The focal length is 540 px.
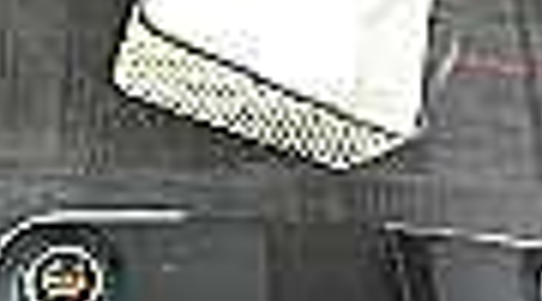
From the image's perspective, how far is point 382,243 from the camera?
0.603 meters

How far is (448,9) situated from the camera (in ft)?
3.508

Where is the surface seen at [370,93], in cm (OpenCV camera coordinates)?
(15.5, -8.8, 84.9)

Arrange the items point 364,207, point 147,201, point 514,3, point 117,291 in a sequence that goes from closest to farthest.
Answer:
point 117,291 → point 147,201 → point 364,207 → point 514,3

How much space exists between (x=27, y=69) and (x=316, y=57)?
0.426m

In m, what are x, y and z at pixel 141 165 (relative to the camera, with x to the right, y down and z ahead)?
(-0.175, 0.021, 0.736)

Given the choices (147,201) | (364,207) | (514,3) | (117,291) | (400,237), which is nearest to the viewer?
(117,291)

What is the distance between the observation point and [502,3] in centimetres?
113.2

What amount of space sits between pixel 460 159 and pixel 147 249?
0.699m

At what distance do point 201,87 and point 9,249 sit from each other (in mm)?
338

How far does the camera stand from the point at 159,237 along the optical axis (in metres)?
0.460

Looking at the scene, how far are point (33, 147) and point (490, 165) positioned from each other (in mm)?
784

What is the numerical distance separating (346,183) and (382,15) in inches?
10.96

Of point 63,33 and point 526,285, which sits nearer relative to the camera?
point 526,285

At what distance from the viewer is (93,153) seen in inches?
28.07

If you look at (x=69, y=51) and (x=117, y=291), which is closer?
(x=117, y=291)

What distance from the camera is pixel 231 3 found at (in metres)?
0.841

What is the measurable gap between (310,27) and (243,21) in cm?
11.6

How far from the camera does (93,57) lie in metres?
0.744

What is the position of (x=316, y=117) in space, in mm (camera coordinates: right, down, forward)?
(59, -42, 705)

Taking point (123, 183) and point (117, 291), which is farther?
point (123, 183)

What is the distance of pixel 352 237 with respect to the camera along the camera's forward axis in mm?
594

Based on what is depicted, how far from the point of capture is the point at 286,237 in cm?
55.9
